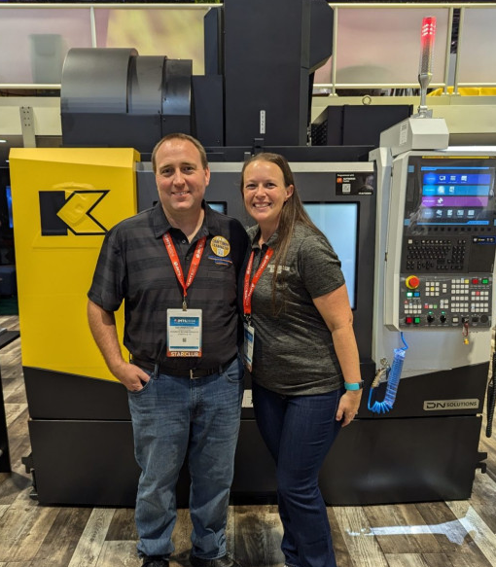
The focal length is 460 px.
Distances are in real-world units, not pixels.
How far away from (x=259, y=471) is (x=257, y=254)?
1335 millimetres

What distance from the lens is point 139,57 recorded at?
2312 mm

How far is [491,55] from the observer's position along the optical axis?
5.65 m

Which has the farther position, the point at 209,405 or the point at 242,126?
the point at 242,126

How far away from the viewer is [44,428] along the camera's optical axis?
2291 mm

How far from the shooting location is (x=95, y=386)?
2.25 m

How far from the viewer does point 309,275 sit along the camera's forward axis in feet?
4.81

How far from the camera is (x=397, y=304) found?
2.04 meters

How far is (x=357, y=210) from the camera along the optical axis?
2.21m

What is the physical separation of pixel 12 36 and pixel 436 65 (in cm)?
512

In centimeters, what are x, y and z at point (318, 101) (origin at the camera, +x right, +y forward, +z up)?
(85, 556, 220)

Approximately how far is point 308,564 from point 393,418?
92cm

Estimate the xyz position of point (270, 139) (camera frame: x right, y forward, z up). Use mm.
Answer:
(117, 2362, 742)

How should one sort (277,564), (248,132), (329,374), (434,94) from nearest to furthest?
(329,374) < (277,564) < (248,132) < (434,94)

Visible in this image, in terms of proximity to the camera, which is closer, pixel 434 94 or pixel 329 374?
pixel 329 374

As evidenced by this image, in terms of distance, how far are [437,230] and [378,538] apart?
1.48 metres

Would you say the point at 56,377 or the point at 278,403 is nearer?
the point at 278,403

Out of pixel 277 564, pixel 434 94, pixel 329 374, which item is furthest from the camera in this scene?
pixel 434 94

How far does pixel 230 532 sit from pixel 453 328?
144cm

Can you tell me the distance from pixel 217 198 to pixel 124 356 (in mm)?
869

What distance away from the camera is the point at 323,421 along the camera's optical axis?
154 centimetres

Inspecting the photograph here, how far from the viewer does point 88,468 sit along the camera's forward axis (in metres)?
2.34

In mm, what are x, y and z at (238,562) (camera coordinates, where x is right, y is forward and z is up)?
(-42, 2026, -1251)
